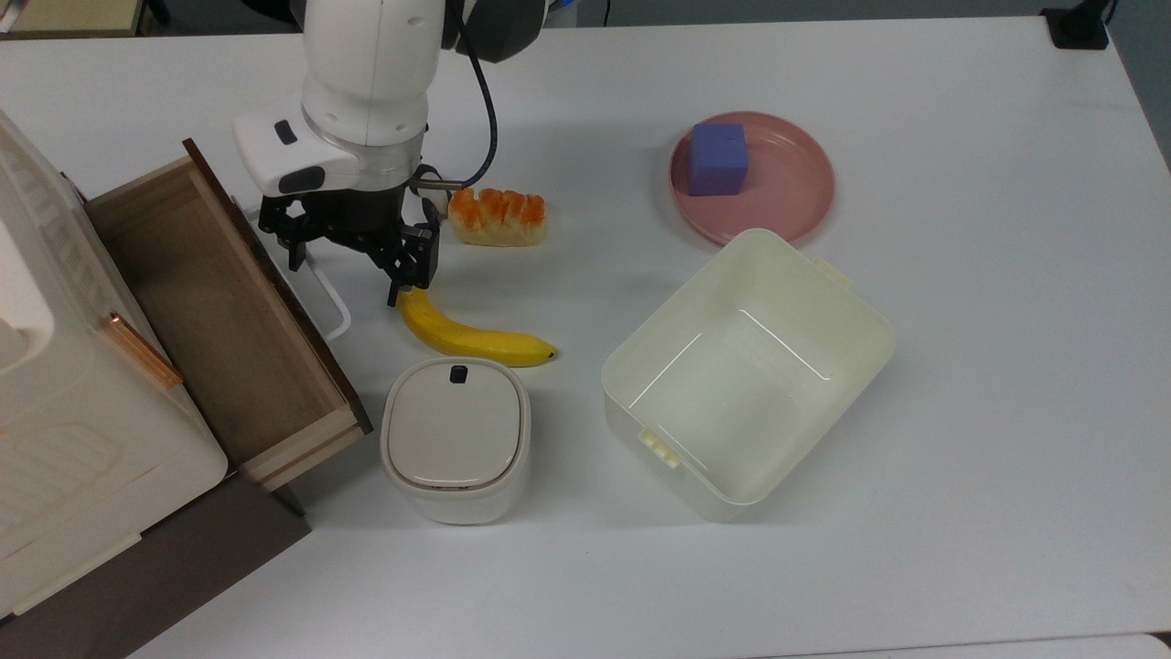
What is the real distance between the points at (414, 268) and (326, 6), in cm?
25.8
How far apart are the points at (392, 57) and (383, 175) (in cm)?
10.7
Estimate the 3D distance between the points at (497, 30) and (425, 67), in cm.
8.8
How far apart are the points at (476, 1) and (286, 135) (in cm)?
16.2
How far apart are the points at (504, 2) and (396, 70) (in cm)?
11.3
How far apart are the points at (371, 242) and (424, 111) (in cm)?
14.6
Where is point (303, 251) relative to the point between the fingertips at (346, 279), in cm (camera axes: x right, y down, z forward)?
-3.6, -2.5, -1.1
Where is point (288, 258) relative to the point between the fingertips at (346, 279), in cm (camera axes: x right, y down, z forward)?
-4.7, -1.8, -1.8
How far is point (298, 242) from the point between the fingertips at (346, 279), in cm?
6.3
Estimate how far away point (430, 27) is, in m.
0.504
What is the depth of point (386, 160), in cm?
57.8
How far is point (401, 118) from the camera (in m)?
0.555
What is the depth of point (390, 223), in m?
0.660
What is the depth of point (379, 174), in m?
0.587
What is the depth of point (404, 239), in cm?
68.5
